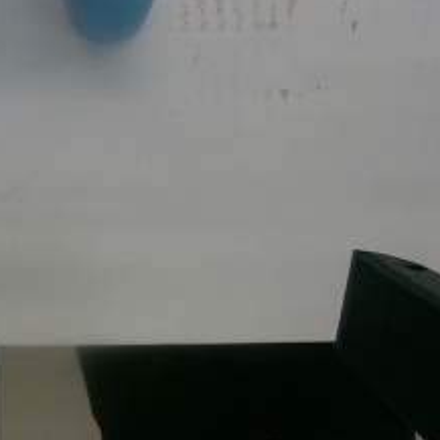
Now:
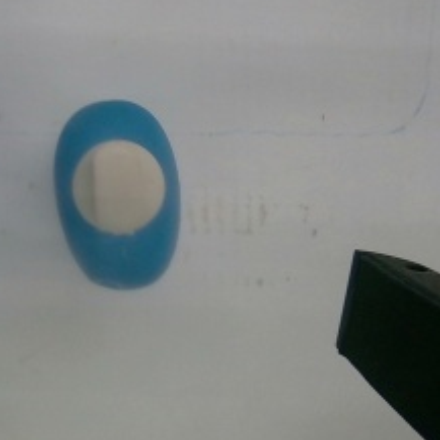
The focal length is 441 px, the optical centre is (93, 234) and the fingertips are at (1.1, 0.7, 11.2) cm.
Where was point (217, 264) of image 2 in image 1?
[235, 74]
